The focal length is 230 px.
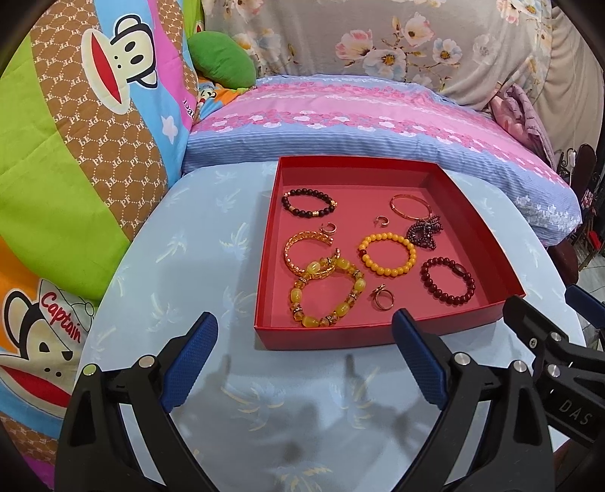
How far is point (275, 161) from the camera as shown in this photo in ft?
1.42

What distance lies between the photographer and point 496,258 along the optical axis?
0.18m

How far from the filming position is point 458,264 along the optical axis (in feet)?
0.72

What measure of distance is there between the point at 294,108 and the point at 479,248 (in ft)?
1.71

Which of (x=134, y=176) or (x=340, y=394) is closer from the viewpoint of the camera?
(x=340, y=394)

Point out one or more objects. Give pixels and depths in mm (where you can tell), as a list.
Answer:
- black bead bracelet (308, 203)
- ring (382, 299)
- dark red bead bracelet (458, 265)
- cartoon monkey quilt (76, 133)
- yellow bead bracelet (390, 271)
- shallow red tray (378, 337): 156 mm

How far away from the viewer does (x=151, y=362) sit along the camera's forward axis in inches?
2.41

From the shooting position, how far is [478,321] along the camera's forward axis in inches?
6.29

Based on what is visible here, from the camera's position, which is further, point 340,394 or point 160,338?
point 160,338

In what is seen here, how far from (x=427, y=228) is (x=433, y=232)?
1.3cm

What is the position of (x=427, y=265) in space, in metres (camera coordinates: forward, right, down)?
(0.221, 0.133, 0.021)

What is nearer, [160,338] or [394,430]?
[394,430]

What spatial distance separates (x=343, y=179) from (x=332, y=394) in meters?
0.27

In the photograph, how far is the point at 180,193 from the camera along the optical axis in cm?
34.2

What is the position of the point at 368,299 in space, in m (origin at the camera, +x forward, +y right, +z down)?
(0.204, 0.060, 0.049)

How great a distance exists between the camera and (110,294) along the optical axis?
0.20 meters

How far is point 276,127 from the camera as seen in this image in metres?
0.42

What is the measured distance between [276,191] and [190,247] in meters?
0.12
